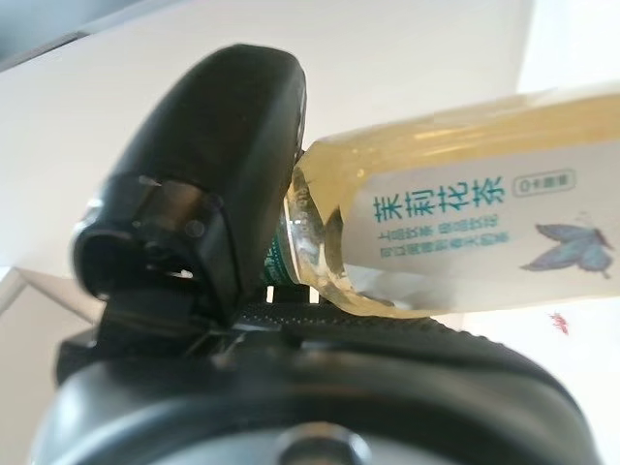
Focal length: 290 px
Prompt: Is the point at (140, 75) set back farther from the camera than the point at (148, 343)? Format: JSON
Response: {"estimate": true}

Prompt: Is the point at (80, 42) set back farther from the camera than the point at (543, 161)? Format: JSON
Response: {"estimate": true}

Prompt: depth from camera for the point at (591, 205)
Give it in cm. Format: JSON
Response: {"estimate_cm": 7.1}

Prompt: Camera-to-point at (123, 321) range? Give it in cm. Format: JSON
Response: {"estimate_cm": 5.5}

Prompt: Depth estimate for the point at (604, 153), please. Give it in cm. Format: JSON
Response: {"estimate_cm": 6.8}

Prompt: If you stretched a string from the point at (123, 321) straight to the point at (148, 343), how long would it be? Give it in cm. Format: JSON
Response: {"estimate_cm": 0.6}

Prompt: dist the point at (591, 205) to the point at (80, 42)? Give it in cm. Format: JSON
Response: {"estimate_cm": 34.4}

